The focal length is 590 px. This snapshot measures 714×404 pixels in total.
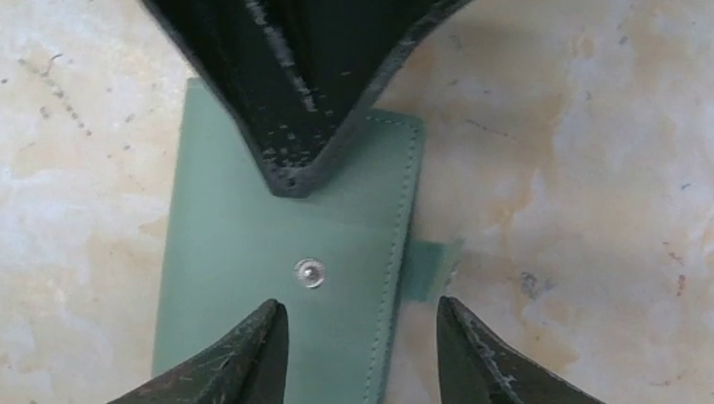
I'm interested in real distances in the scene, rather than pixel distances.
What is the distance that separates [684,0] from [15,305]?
0.251 meters

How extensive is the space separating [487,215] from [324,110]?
0.083 meters

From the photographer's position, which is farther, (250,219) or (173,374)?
(250,219)

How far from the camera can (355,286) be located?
0.582 feet

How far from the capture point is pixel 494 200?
0.202 meters

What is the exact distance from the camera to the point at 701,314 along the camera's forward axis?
20.5 cm

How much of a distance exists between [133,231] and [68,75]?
55 mm

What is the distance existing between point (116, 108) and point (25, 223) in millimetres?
49

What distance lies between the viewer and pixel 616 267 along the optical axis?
0.669 feet

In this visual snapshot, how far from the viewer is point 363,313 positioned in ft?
0.580

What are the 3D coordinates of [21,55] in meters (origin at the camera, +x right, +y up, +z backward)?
(-0.109, 0.048, -0.197)

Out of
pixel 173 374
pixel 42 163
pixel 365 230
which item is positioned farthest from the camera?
pixel 42 163

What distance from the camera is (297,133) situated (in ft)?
0.497

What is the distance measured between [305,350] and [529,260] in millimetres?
84

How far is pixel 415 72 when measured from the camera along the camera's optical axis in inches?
7.87

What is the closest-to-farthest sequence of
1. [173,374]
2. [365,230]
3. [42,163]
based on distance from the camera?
[173,374] < [365,230] < [42,163]

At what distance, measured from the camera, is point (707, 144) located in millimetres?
203

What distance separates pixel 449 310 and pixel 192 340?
0.086 meters

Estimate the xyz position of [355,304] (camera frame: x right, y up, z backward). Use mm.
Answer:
(0, -31, -177)

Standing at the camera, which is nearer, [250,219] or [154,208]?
[250,219]

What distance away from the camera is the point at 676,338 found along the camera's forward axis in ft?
0.673

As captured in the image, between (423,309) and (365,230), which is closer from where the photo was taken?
(365,230)

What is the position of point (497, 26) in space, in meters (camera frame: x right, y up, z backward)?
(0.047, 0.059, -0.200)
